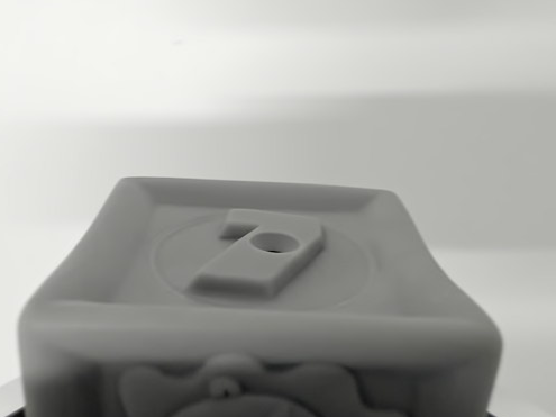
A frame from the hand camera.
the surface at [535, 250] depth estimate	21.9 centimeters
3D dist the surface at [292, 280] to the surface at [32, 133]	15.5 centimeters
the surface at [292, 280] depth	8.4 centimeters
camera range to the surface at [370, 14]	19.2 centimeters
depth of the surface at [3, 111]	20.2 centimeters
